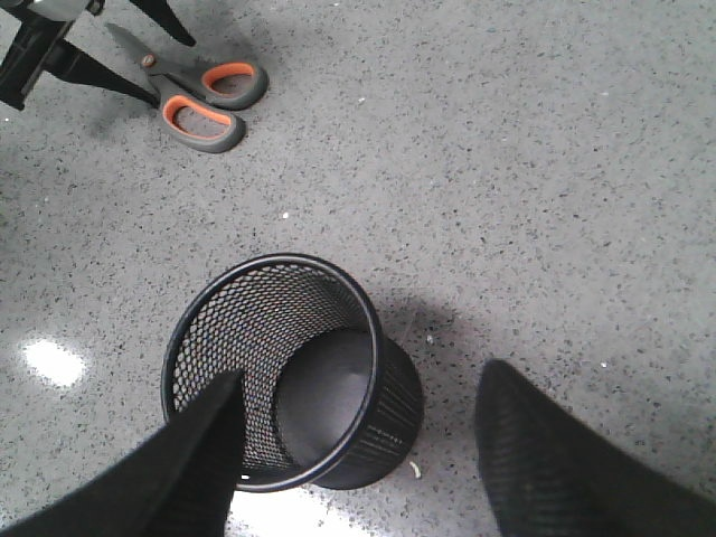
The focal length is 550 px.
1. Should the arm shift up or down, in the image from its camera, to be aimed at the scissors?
up
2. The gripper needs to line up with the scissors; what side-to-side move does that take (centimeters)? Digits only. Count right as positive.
-13.2
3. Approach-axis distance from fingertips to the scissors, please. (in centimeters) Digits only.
34.1
